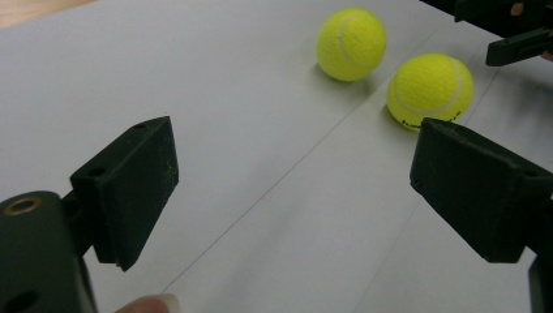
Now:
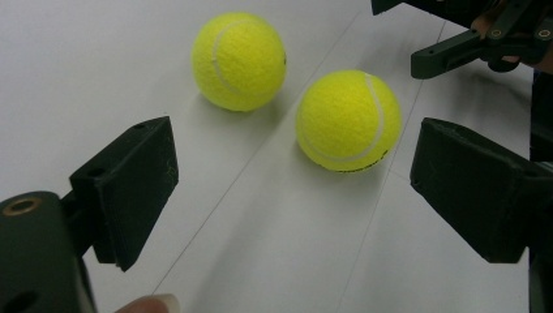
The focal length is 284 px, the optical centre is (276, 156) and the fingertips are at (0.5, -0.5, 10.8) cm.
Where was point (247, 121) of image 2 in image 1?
[346, 90]
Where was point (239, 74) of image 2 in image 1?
[355, 48]
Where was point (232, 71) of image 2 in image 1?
[351, 44]
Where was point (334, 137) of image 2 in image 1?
[422, 94]
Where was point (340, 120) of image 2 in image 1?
[428, 82]
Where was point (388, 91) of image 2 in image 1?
[466, 69]
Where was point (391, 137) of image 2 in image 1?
[465, 101]
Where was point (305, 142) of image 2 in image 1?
[396, 101]
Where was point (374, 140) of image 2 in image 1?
[453, 99]
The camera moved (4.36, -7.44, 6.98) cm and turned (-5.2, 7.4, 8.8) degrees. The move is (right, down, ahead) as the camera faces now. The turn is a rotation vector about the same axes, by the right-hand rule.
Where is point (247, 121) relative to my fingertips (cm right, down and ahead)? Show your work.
Match in image 1: (346, 90)
Lens distortion: small
Corrected for the turn = (346, 90) rotated by (5.2, -7.4, -8.8) degrees = (297, 57)
Shift in y = 57 - 121 = -64 px
Pixels from centre = 57 - 156 = -99 px
Depth = (focal length * move down - pixels from centre * move ahead) / shift = (284 * (-7.44) - (-99) * 6.98) / (-64) = (-2112.96 - (-691.02)) / (-64) = -1421.94 / (-64) = 22.2 cm
Right of the camera = (x - centre x) * depth / focal length = (247 - 276) * 22.2 / 284 = -2.3 cm
Down from the camera = (y - centre y) * depth / focal length = (121 - 156) * 22.2 / 284 = -2.7 cm
From the fingertips = (right, down, depth) - fingertips = (-2.3, -2.7, 22.2) - (0.5, -0.5, 10.8) = (-2.8, -2.2, 11.4) cm
Is that point where the fingertips would close? no
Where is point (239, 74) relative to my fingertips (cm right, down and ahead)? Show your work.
Match in image 1: (355, 48)
Lens distortion: small
Corrected for the turn = (355, 48) rotated by (5.2, -7.4, -8.8) degrees = (300, 12)
Shift in y = 12 - 74 = -62 px
Pixels from centre = 12 - 156 = -144 px
Depth = (focal length * move down - pixels from centre * move ahead) / shift = (284 * (-7.44) - (-144) * 6.98) / (-62) = (-2112.96 - (-1005.12)) / (-62) = -1107.84 / (-62) = 17.9 cm
Right of the camera = (x - centre x) * depth / focal length = (239 - 276) * 17.9 / 284 = -2.3 cm
Down from the camera = (y - centre y) * depth / focal length = (74 - 156) * 17.9 / 284 = -5.2 cm
From the fingertips = (right, down, depth) - fingertips = (-2.3, -5.2, 17.9) - (0.5, -0.5, 10.8) = (-2.8, -4.7, 7.1) cm
Is that point where the fingertips would close? no
